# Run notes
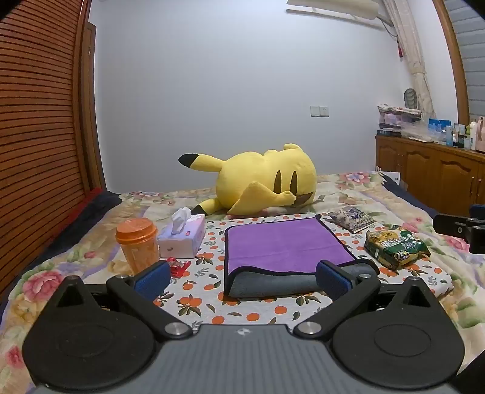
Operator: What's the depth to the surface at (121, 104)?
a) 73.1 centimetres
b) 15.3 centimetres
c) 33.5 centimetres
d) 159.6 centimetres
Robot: d) 159.6 centimetres
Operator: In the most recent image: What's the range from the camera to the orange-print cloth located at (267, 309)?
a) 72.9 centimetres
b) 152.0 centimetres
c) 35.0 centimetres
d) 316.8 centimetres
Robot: c) 35.0 centimetres
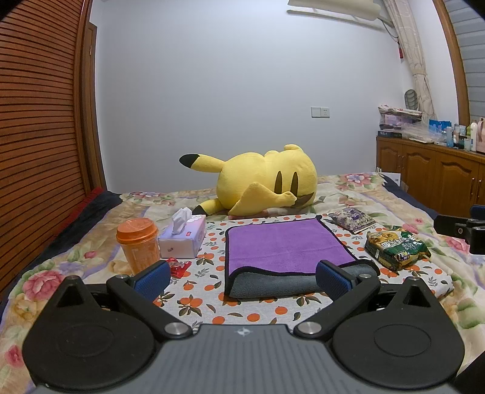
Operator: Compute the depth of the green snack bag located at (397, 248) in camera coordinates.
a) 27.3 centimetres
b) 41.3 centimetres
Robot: b) 41.3 centimetres
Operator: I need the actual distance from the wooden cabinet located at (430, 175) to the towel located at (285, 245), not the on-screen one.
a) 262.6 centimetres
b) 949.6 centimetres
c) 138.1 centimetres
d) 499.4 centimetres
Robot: c) 138.1 centimetres
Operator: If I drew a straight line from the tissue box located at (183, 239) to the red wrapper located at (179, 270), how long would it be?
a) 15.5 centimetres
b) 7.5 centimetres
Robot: b) 7.5 centimetres
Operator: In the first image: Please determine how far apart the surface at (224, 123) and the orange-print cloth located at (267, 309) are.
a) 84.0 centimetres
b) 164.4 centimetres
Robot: b) 164.4 centimetres
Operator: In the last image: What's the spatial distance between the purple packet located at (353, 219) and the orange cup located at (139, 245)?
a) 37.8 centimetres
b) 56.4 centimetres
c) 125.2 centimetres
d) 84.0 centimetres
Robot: b) 56.4 centimetres
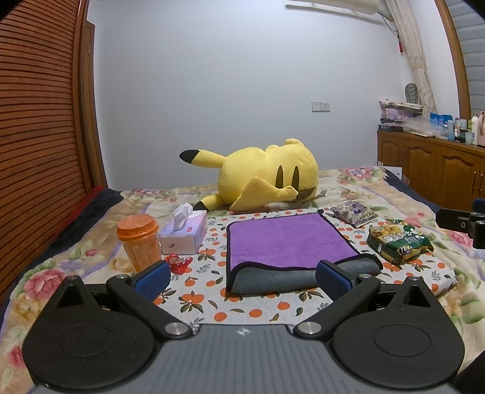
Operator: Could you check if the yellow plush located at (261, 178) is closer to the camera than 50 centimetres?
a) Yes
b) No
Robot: b) No
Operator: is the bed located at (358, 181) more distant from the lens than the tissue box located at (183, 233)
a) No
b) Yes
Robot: b) Yes
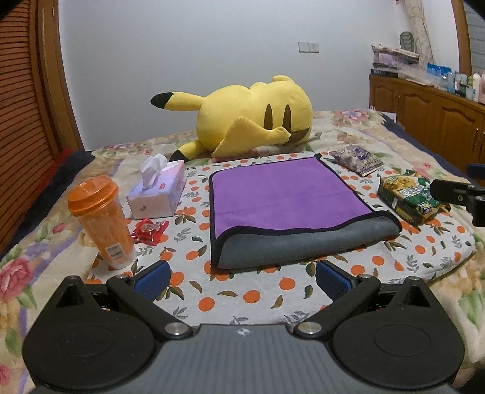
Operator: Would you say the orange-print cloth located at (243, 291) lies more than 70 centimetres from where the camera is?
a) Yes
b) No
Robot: b) No
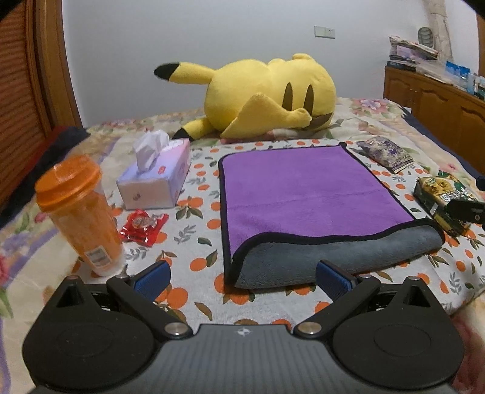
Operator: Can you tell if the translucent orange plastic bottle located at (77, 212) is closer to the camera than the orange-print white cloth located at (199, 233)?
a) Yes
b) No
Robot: a) Yes
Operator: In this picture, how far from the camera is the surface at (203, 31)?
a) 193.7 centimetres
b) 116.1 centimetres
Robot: b) 116.1 centimetres
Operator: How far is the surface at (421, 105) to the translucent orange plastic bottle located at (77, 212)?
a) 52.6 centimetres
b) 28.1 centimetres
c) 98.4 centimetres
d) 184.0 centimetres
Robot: d) 184.0 centimetres
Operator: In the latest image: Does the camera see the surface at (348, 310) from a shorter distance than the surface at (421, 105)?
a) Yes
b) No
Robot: a) Yes
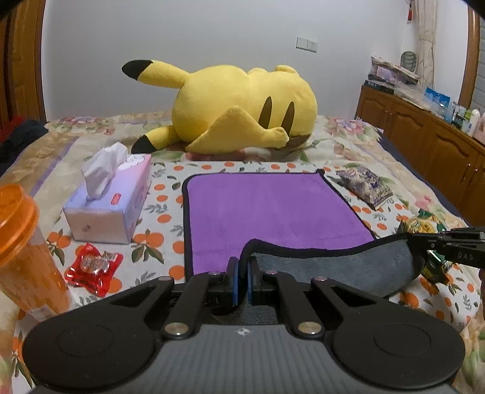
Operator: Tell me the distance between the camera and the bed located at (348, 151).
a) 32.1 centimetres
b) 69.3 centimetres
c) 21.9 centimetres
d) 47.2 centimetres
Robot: b) 69.3 centimetres
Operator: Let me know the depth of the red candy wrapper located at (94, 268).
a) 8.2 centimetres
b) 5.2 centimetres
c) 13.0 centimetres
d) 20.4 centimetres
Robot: d) 20.4 centimetres
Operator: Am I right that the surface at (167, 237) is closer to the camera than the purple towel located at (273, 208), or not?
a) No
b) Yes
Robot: b) Yes
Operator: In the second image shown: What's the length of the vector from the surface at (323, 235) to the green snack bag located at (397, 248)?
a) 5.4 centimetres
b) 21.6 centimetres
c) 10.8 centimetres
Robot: b) 21.6 centimetres
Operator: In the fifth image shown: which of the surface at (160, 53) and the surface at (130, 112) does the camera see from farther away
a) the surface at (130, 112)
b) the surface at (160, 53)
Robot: a) the surface at (130, 112)
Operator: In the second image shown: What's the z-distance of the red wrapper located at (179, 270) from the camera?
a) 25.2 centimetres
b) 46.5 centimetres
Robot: b) 46.5 centimetres
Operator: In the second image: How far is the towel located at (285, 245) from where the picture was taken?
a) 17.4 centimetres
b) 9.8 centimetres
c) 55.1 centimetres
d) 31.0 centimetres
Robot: c) 55.1 centimetres
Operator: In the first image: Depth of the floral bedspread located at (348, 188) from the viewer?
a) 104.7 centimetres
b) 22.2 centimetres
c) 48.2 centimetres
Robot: a) 104.7 centimetres
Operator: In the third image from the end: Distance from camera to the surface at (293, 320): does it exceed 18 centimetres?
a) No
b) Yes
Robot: b) Yes
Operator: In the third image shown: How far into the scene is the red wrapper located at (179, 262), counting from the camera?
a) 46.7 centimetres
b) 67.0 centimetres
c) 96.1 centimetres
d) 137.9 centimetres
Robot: a) 46.7 centimetres
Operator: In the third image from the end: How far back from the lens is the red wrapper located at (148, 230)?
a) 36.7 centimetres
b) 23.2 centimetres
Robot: a) 36.7 centimetres
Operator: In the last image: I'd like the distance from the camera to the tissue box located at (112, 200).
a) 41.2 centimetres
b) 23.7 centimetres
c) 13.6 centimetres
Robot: b) 23.7 centimetres
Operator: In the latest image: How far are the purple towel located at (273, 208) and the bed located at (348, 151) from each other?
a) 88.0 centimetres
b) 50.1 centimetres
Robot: b) 50.1 centimetres
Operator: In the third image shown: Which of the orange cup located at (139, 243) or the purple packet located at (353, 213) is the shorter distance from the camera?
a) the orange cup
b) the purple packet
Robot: a) the orange cup
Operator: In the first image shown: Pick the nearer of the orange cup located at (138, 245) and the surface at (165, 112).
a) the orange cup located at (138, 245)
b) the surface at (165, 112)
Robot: a) the orange cup located at (138, 245)
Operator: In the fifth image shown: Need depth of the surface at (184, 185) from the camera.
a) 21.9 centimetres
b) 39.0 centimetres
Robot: b) 39.0 centimetres
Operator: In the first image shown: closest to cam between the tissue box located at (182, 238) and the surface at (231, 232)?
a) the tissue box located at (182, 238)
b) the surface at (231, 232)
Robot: a) the tissue box located at (182, 238)
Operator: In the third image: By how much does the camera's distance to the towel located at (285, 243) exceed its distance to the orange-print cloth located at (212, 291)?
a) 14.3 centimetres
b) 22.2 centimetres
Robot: a) 14.3 centimetres
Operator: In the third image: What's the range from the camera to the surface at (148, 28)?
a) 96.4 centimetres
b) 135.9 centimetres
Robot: b) 135.9 centimetres
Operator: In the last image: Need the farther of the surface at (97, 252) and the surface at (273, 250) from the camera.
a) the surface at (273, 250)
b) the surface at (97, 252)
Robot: b) the surface at (97, 252)
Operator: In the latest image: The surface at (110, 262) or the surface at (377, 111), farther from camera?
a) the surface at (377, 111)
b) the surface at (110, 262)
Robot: a) the surface at (377, 111)
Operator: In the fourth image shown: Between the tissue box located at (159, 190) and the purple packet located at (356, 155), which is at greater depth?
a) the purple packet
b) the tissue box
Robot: a) the purple packet
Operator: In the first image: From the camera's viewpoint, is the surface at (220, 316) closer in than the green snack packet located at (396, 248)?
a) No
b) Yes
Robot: b) Yes
